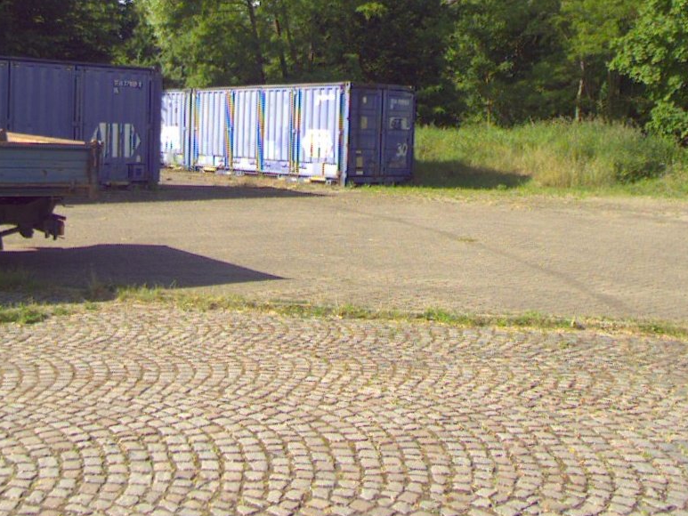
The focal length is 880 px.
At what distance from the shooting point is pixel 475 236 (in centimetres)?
1271

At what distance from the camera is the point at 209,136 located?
2667 centimetres

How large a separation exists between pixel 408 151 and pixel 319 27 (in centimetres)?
1822

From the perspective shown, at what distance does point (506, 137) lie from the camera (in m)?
26.6

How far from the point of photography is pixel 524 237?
496 inches

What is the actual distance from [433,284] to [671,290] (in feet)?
7.43

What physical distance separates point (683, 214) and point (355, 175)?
8.80m

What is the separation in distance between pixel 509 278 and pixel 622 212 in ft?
26.2

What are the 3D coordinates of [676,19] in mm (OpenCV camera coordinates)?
(10614, -7501, 29866)

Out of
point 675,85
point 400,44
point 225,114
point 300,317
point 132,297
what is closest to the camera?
point 300,317

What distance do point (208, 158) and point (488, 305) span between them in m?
19.8

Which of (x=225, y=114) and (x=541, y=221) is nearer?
(x=541, y=221)

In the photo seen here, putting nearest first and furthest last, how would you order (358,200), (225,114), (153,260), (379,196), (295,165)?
(153,260) < (358,200) < (379,196) < (295,165) < (225,114)

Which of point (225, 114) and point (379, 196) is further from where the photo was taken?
point (225, 114)

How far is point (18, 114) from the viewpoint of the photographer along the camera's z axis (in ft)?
54.0

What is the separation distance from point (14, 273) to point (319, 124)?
15624mm

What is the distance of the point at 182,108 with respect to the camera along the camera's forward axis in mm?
27775

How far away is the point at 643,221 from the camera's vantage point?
15.6 metres

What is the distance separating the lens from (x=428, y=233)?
42.0 feet

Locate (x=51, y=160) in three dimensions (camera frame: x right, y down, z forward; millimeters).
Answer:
(-2999, -940, 8615)

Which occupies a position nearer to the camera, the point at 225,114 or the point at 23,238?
the point at 23,238

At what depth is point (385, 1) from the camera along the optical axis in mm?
39591

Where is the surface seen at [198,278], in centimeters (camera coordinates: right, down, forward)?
(-144, 20, 855)
